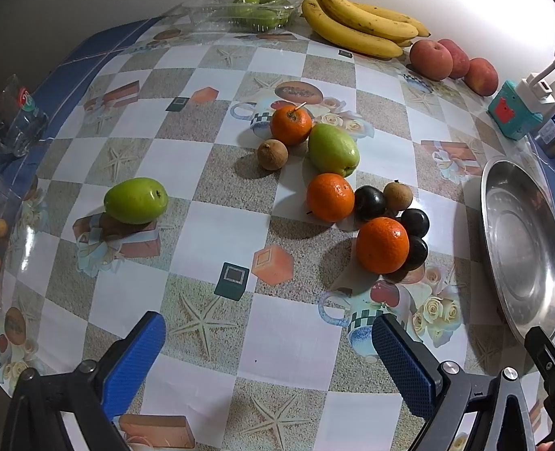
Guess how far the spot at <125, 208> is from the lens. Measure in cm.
16.2
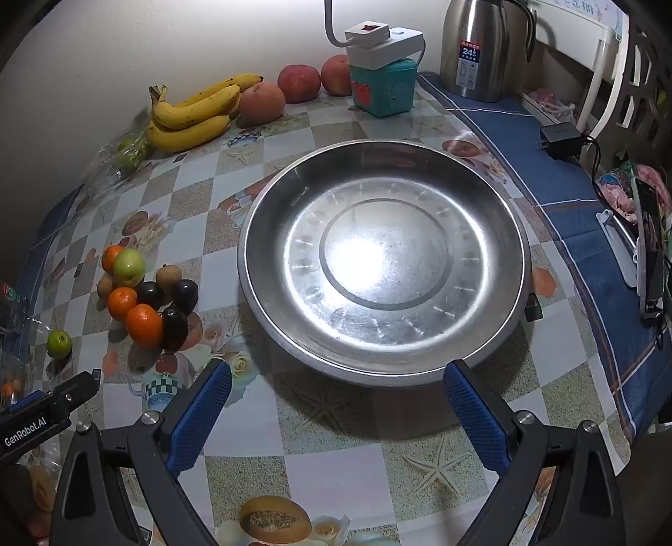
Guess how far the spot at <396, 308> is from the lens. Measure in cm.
20.0
